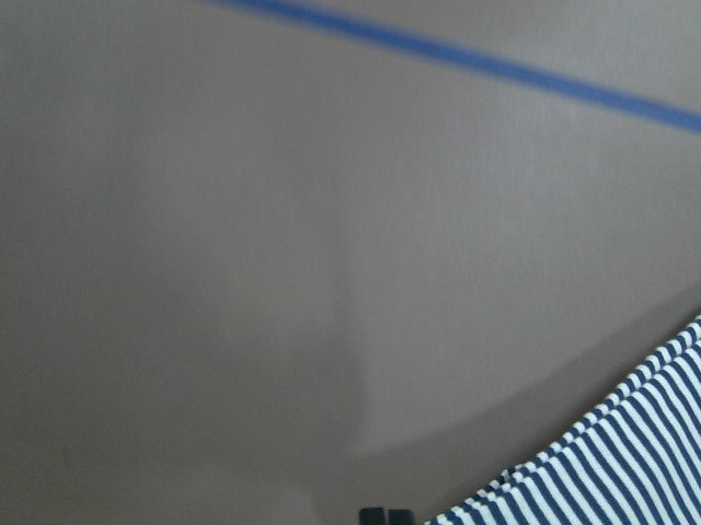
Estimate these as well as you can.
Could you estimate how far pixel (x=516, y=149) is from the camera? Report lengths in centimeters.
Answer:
Roughly 22.2 centimeters.
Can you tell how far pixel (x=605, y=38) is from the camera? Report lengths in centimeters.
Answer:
The camera is 23.7 centimeters from pixel (x=605, y=38).
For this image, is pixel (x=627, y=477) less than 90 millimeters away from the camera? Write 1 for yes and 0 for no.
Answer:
0
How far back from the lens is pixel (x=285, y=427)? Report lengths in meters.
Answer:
I'd say 0.189 meters.
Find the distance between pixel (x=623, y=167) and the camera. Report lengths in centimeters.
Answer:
Estimated at 22.6 centimeters.
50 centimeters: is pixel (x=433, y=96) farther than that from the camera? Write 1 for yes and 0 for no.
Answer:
0
